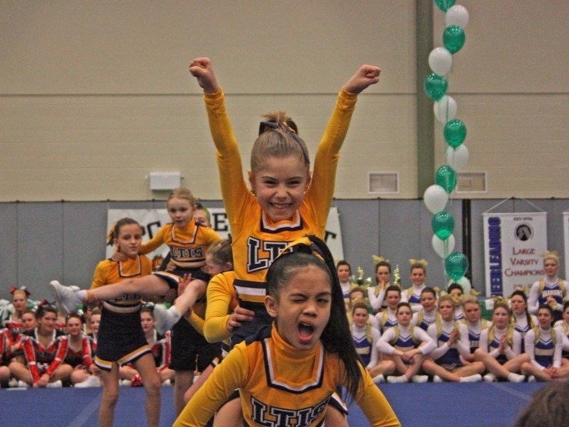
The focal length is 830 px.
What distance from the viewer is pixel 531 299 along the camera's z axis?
9.87 meters

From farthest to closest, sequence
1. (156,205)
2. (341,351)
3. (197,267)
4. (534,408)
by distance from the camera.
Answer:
1. (156,205)
2. (197,267)
3. (341,351)
4. (534,408)

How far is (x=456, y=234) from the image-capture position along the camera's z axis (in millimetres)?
14418

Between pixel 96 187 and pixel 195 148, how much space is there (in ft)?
6.18

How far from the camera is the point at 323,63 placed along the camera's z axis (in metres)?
14.8

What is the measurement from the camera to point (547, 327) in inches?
335

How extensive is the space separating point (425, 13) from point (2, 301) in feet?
28.1

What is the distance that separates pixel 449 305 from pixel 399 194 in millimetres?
6325

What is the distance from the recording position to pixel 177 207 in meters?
5.51

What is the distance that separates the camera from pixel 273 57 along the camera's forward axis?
14.8 meters

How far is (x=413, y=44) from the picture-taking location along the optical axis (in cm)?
1483

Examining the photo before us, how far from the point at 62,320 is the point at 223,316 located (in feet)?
22.7

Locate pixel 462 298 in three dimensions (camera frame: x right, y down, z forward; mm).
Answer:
(2015, 959, 9389)

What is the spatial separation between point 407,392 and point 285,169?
512 cm

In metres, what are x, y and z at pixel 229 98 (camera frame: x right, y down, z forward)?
(-0.98, -2.07, 14.91)

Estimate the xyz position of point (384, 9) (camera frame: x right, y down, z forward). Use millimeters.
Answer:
(1788, -3646, 14799)

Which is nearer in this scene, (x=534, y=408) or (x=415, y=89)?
(x=534, y=408)

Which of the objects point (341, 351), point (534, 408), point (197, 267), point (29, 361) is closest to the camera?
point (534, 408)

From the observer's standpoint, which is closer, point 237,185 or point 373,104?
point 237,185

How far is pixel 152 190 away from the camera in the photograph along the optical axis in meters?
14.7

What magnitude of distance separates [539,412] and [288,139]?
204 cm

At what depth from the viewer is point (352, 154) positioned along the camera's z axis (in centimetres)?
1494
